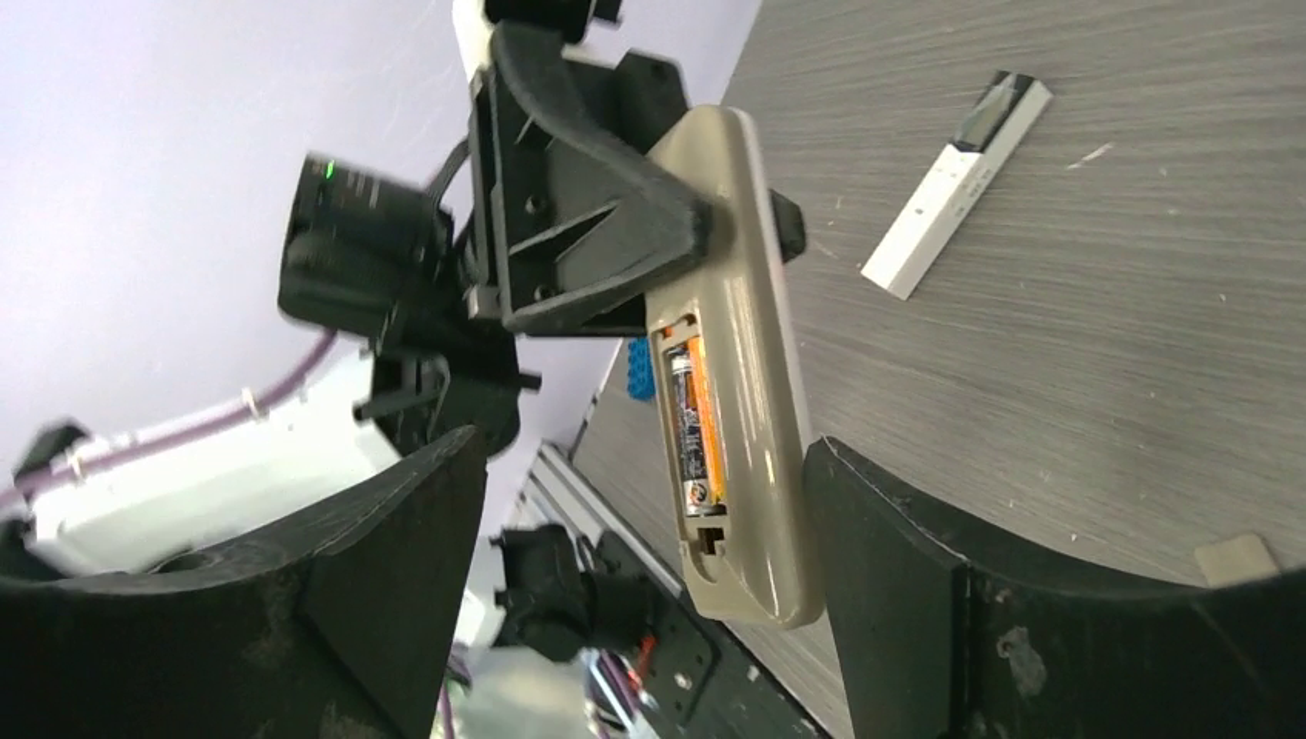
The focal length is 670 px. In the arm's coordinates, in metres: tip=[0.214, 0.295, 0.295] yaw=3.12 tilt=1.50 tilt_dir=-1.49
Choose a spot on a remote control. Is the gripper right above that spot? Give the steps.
Remote control: pixel (766, 478)
Where the gripper would land: (717, 470)
Error right in the picture ≈ 0.012 m
Error up in the picture ≈ -0.005 m
Picture right, in the arm's axes = (cos(yaw), sin(yaw)) = (cos(3.12), sin(3.12)) = (-1.000, 0.022)
Picture up, in the arm's axes = (-sin(yaw), cos(yaw)) = (-0.022, -1.000)
Move = error right × picture right + error up × picture up = 0.012 × (-1.000, 0.022) + (-0.005) × (-0.022, -1.000) = (-0.012, 0.005) m
New position = tip + move = (0.214, 0.295) + (-0.012, 0.005) = (0.202, 0.300) m
Distance to move = √((-0.012)² + 0.005²) = 0.013 m
Lined up (within 0.02 m)? 0.013 < 0.02, so yes
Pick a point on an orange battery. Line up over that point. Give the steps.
Orange battery: pixel (695, 424)
Where the gripper would land: (717, 470)
Error right in the picture ≈ -0.004 m
Error up in the picture ≈ 0.014 m
Picture right, in the arm's axes = (cos(yaw), sin(yaw)) = (cos(3.12), sin(3.12)) = (-1.000, 0.022)
Picture up, in the arm's axes = (-sin(yaw), cos(yaw)) = (-0.022, -1.000)
Move = error right × picture right + error up × picture up = -0.004 × (-1.000, 0.022) + 0.014 × (-0.022, -1.000) = (0.004, -0.014) m
New position = tip + move = (0.214, 0.295) + (0.004, -0.014) = (0.218, 0.281) m
Distance to move = √(0.004² + (-0.014)²) = 0.015 m
Lined up before the move (within 0.02 m)? 0.015 < 0.02, so yes
